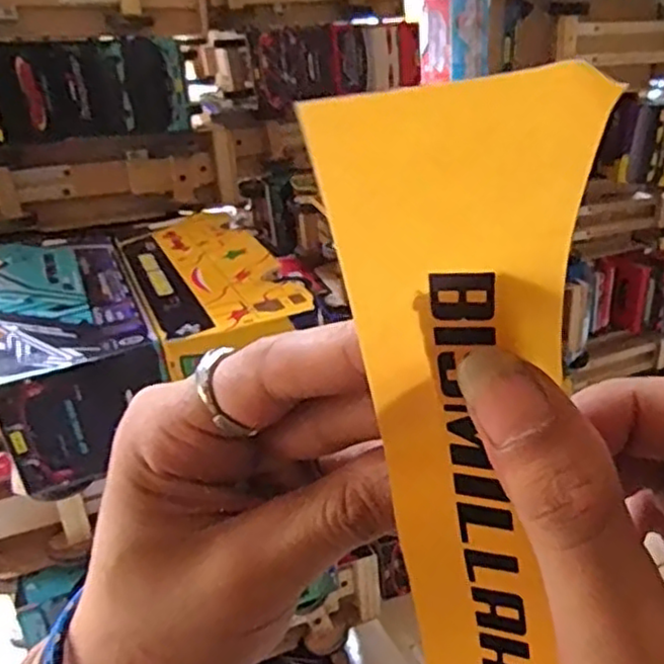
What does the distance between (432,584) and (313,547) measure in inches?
1.21

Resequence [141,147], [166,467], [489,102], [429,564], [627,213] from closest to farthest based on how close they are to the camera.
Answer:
[489,102] → [429,564] → [166,467] → [141,147] → [627,213]

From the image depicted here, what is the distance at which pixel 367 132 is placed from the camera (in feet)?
0.282

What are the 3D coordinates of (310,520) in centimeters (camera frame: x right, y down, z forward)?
(-0.5, 4.7, 17.0)

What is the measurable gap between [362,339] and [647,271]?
127.6cm

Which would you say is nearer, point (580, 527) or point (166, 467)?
point (580, 527)

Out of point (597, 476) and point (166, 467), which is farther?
point (166, 467)

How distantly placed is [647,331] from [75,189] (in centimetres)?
102.8

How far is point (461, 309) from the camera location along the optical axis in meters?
0.128

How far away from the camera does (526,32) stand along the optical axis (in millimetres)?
1100

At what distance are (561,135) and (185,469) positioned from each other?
5.04 inches

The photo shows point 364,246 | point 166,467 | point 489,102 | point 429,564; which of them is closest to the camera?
point 489,102

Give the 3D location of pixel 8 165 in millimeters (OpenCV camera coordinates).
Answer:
(-367, -191, 881)

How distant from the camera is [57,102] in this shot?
33.50 inches

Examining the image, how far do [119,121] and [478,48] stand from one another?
656mm

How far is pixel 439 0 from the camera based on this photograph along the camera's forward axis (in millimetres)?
1234

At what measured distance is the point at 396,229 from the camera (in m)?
0.110

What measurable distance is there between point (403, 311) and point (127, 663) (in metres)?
0.128

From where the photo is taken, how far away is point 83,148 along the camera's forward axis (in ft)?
2.942

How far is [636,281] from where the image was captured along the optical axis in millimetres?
1261

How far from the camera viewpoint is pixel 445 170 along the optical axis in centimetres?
9.7

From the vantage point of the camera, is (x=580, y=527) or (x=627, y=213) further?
(x=627, y=213)

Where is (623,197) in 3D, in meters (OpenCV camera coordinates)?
(0.562, -0.258, 1.270)
